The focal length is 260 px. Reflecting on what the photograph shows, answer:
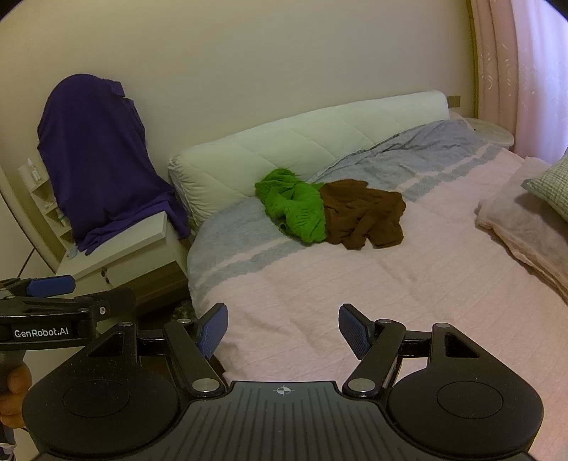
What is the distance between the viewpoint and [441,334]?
0.07 meters

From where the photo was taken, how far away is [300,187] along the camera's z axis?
0.89m

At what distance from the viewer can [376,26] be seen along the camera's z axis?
881 millimetres

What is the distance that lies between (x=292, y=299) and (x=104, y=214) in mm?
793

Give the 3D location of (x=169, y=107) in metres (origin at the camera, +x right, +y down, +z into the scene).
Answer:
(-0.425, -0.500, 0.797)

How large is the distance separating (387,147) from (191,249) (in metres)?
0.91

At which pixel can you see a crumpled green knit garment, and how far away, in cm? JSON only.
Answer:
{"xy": [296, 205], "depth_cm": 77.9}

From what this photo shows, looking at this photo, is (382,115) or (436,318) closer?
(436,318)

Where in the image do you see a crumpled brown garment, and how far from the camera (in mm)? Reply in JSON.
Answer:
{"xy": [361, 212], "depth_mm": 710}

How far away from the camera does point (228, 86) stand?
0.84m

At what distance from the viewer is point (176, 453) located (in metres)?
0.03

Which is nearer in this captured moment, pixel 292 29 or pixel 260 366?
pixel 260 366

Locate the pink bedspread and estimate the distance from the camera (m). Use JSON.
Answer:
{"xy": [390, 294], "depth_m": 0.539}

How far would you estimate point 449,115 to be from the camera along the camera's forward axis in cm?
120.3

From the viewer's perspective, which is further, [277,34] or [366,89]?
[366,89]

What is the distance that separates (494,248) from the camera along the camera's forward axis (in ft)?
1.81

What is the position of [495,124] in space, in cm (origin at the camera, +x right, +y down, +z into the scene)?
(145.2, -82.6, 123.5)

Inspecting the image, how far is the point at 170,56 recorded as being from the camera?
69.8cm

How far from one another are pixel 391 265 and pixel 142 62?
104.6 cm

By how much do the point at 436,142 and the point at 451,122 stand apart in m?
0.28
